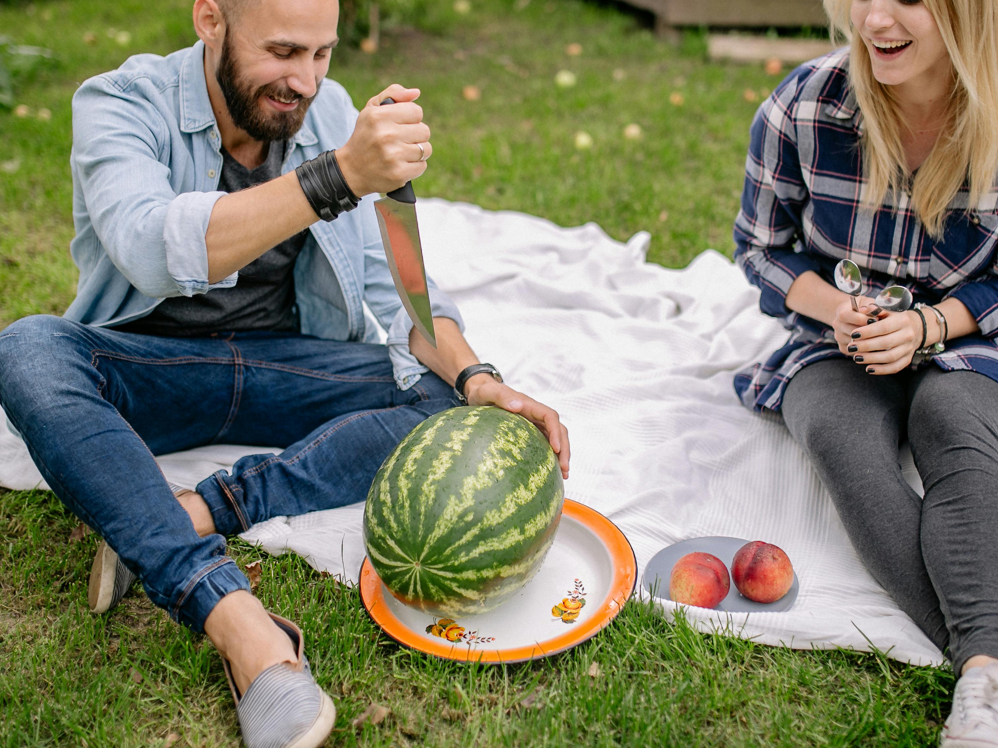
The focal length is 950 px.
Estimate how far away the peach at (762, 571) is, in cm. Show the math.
Opposite edges: (731, 571), (793, 571)
Physical size ≈ 14.8 cm
Apparent size = 793 - 731 = 62 px
Depth = focal length * physical size / apparent size = 950 * 14.8 / 62 = 226.8 cm
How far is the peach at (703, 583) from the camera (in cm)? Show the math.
Opposite edges: (669, 581), (730, 581)
Physical size ≈ 14.3 cm
Apparent size = 730 - 669 = 61 px
Depth = focal length * physical size / apparent size = 950 * 14.3 / 61 = 222.7 cm
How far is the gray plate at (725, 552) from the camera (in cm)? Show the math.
Opposite edges: (648, 562), (798, 591)
Physical size ≈ 37.7 cm
Apparent size = sqrt((798 - 648)^2 + (591 - 562)^2) = 153 px
Depth = focal length * physical size / apparent size = 950 * 37.7 / 153 = 234.1 cm
